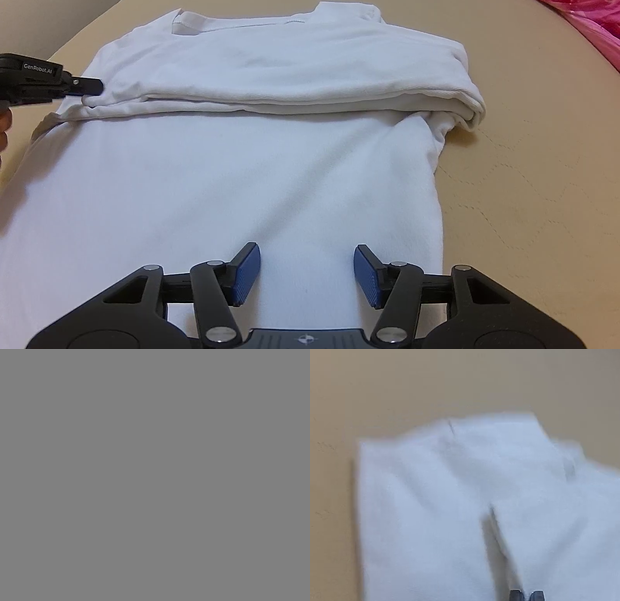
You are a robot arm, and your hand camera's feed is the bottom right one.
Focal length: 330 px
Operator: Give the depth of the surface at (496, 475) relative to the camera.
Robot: 23.2 cm
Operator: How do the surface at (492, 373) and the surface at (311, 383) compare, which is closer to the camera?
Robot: the surface at (311, 383)
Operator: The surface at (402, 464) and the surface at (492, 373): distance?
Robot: 26.9 cm
